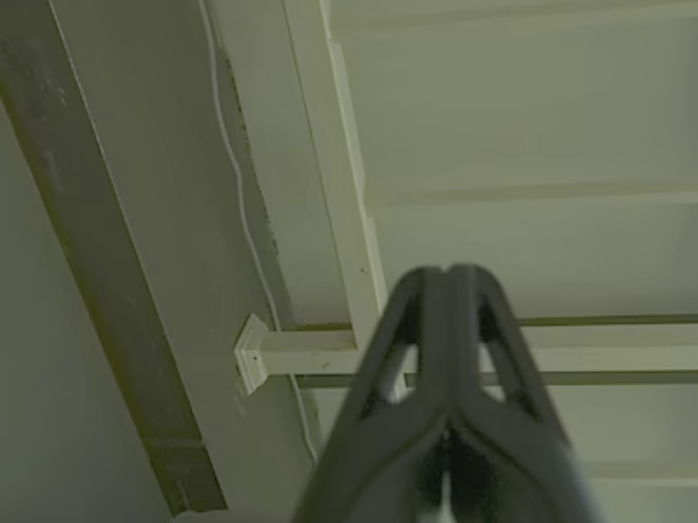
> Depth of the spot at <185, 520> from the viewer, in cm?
77 cm
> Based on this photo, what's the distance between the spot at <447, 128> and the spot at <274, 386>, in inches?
16 in
